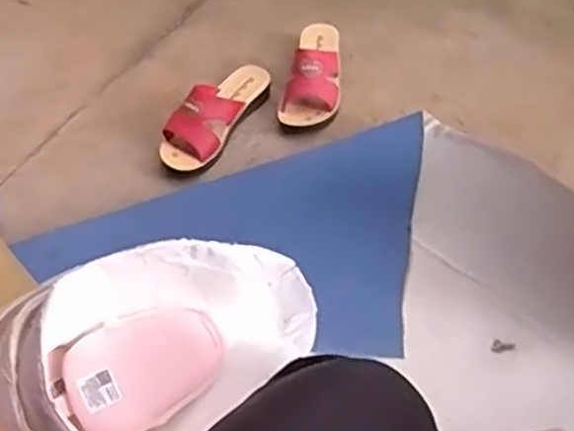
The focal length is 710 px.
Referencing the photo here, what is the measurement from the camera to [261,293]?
1.817 ft

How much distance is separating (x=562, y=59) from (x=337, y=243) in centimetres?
51.5

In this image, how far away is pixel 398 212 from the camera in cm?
92.9

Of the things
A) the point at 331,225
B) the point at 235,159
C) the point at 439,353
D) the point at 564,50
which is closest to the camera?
the point at 439,353

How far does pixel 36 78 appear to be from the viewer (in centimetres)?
113.0

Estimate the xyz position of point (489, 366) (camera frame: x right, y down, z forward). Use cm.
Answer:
(23.1, 17.2, 83.2)

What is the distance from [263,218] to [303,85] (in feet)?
0.733

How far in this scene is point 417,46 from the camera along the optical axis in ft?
3.802

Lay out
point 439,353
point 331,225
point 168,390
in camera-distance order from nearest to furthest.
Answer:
1. point 168,390
2. point 439,353
3. point 331,225

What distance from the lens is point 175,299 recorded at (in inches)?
21.12

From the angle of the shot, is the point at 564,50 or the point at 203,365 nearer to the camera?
the point at 203,365

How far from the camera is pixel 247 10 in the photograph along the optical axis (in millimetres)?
1238

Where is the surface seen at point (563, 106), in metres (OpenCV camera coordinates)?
(0.416, -0.165, 1.081)

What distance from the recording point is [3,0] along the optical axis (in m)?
1.273

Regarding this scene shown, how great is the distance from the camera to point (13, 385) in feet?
1.471

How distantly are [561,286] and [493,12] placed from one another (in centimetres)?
56.3

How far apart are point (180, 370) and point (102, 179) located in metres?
0.564

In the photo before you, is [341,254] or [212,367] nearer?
[212,367]

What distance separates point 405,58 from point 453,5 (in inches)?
6.53

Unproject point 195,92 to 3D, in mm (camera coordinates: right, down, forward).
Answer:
(-133, -178, 1016)

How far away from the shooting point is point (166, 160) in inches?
40.08

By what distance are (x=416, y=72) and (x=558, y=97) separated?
8.50 inches

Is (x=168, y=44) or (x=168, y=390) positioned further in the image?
(x=168, y=44)
